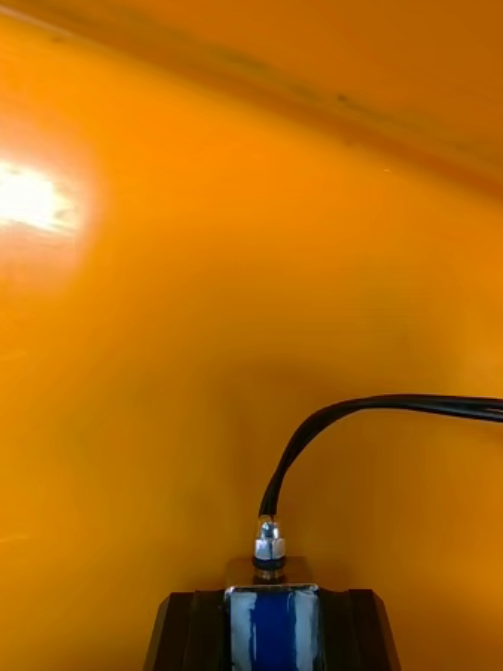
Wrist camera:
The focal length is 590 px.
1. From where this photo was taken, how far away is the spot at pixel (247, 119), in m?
About 0.110 m.
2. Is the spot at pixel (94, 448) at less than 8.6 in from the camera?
yes
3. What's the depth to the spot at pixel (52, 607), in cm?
I'd estimate 10.5 cm.
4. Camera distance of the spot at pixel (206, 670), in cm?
I'd estimate 8.2 cm.
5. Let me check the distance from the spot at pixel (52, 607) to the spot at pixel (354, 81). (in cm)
Looks like 10.5 cm.
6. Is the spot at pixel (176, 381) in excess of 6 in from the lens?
no
